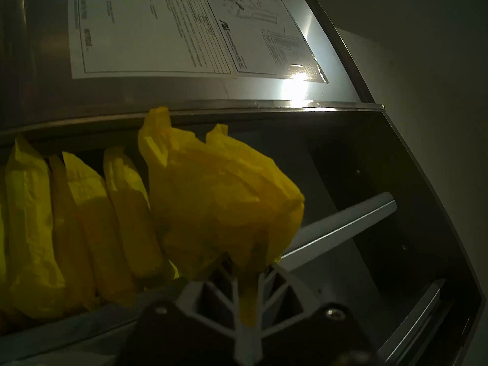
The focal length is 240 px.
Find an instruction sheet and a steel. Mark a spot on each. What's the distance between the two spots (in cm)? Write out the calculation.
Instruction sheet: at (161, 12), depth ~ 20.0 cm
Steel: at (317, 238), depth ~ 19.5 cm
Difference across the image ~ 24.3 cm
Depth difference = 20.0 - 19.5 = 0.5 cm
Total distance = sqrt(difference across the image**2 + depth difference**2) = sqrt(24.3**2 + 0.5**2) = 24.3 cm
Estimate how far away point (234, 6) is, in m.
0.255
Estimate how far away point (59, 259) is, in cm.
10.4
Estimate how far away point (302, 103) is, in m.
0.222
